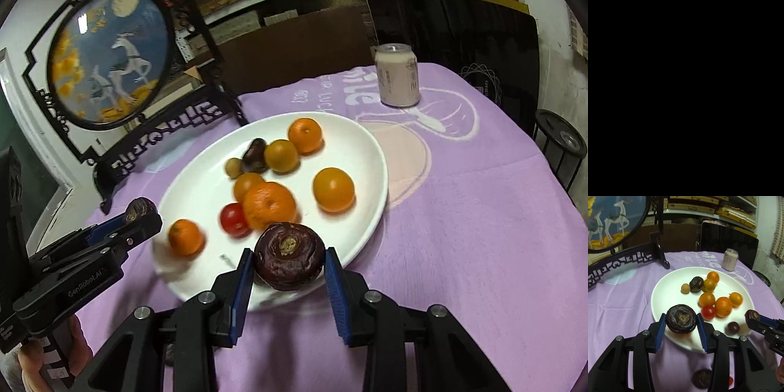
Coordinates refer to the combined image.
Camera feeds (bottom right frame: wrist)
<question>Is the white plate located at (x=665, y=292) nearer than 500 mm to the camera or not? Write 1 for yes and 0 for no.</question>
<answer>1</answer>
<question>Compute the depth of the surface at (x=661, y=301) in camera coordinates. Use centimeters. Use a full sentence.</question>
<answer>In camera coordinates, the surface at (x=661, y=301) has a depth of 20.8 cm.</answer>
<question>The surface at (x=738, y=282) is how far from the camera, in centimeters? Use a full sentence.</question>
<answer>The estimated depth of the surface at (x=738, y=282) from the camera is 32.0 cm.</answer>
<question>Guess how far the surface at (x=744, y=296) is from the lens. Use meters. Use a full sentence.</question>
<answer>The z-distance from the camera to the surface at (x=744, y=296) is 0.230 m.</answer>
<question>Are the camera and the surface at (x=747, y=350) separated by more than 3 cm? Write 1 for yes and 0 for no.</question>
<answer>1</answer>
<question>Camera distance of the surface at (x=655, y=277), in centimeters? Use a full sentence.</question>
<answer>The surface at (x=655, y=277) is at a depth of 30.0 cm.</answer>
